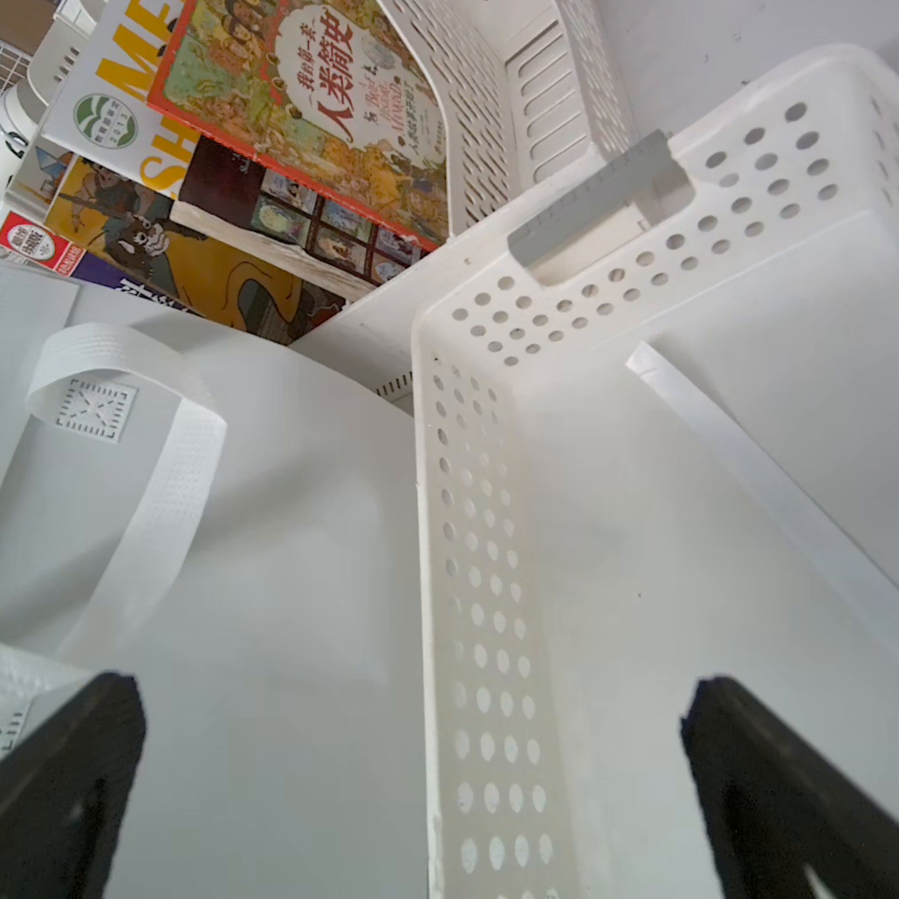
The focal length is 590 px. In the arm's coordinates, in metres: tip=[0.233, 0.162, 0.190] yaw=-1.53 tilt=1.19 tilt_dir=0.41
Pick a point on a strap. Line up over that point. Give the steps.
Strap: pixel (196, 440)
Where the gripper would land: (754, 752)
Offset right in the picture: about -0.154 m
Offset up in the picture: about 0.109 m
Picture right, in the arm's axes = (cos(yaw), sin(yaw)) = (cos(-1.53), sin(-1.53)) = (0.041, -0.999)
Picture up, in the arm's axes = (-sin(yaw), cos(yaw)) = (0.999, 0.041)
Move = offset right * picture right + offset up * picture up = -0.154 * (0.041, -0.999) + 0.109 * (0.999, 0.041) = (0.103, 0.158) m
New position = tip + move = (0.233, 0.162) + (0.103, 0.158) = (0.336, 0.320) m
Distance to move = sqrt(0.103^2 + 0.158^2) = 0.189 m
Lined up already (within 0.02 m)? 0.189 >= 0.02, so no
